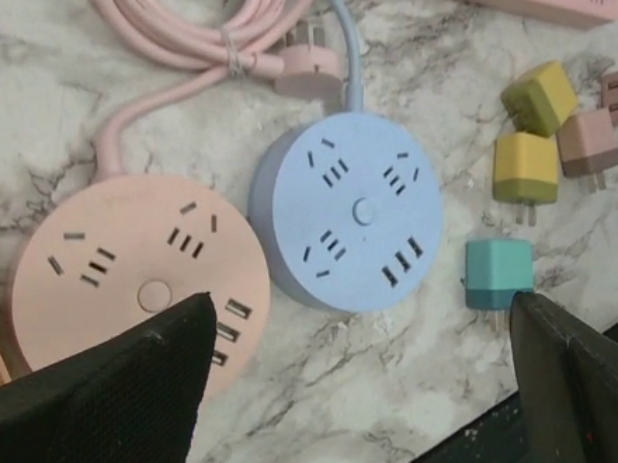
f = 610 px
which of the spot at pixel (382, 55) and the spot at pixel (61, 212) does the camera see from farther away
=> the spot at pixel (382, 55)
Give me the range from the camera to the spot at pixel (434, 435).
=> 38.0 cm
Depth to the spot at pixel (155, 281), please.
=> 27.6 cm
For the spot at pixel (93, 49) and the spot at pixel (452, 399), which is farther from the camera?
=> the spot at pixel (452, 399)
